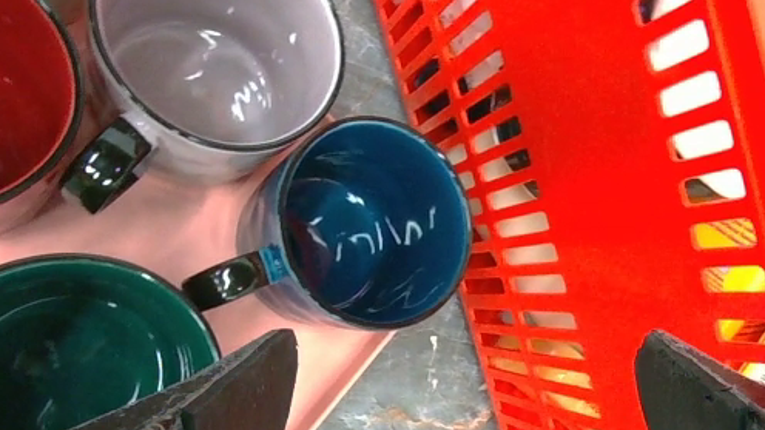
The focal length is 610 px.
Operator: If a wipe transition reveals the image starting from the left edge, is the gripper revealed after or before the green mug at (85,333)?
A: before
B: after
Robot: B: after
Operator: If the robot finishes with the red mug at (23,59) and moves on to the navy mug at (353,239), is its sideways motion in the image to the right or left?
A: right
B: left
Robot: A: right
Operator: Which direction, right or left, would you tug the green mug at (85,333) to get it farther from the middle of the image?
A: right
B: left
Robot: B: left
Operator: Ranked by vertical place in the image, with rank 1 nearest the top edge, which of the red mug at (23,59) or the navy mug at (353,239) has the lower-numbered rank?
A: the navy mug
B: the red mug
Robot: B: the red mug
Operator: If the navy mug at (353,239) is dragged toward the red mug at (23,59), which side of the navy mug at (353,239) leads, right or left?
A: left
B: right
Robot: A: left
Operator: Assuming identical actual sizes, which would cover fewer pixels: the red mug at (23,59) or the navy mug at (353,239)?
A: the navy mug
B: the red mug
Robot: A: the navy mug
